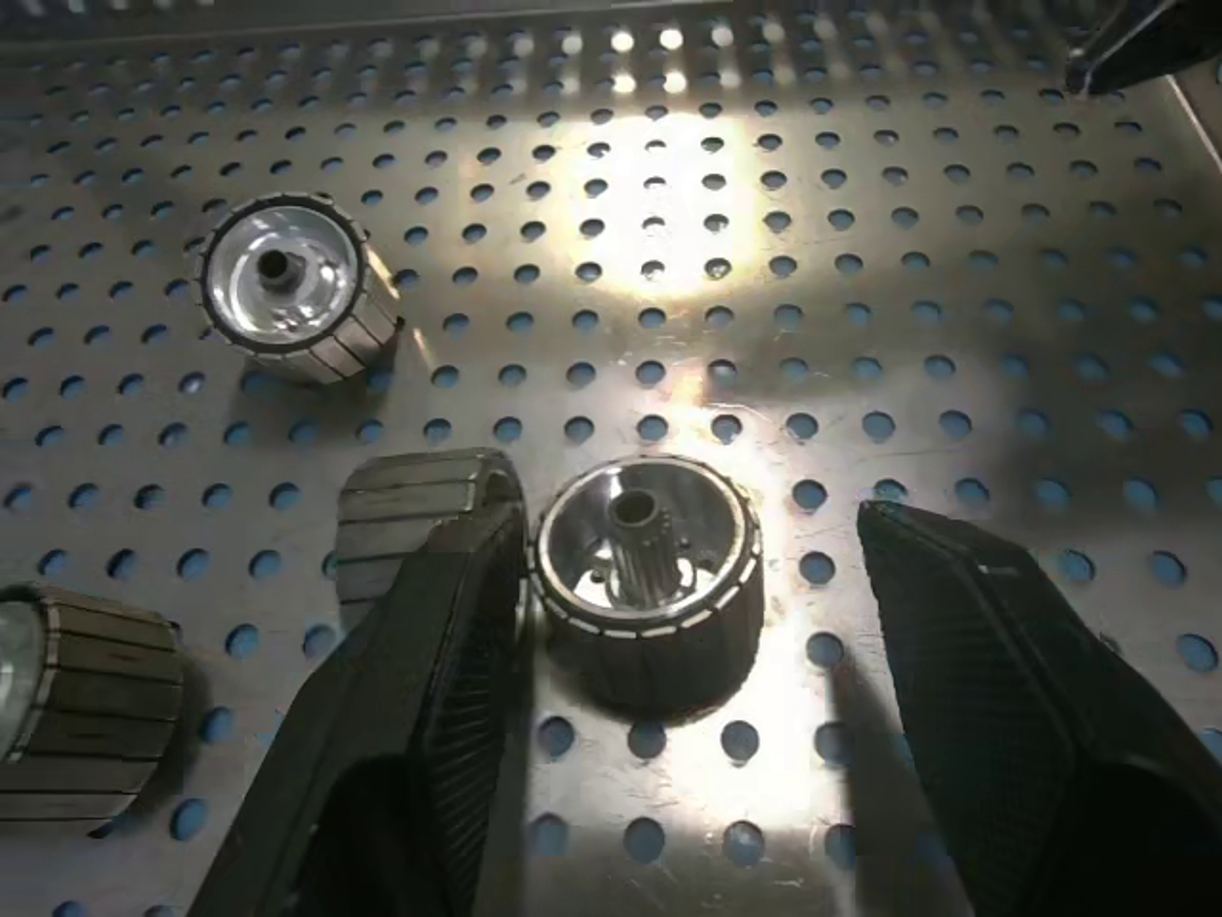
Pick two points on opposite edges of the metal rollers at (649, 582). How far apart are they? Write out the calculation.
Physical span: about 4.2 cm
Opposite edges: (640, 457), (660, 720)
Apparent span = sqrt((660 - 640)^2 + (720 - 457)^2) = 264 px
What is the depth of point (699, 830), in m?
0.111
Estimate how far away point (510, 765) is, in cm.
11.7
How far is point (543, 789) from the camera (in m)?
0.115
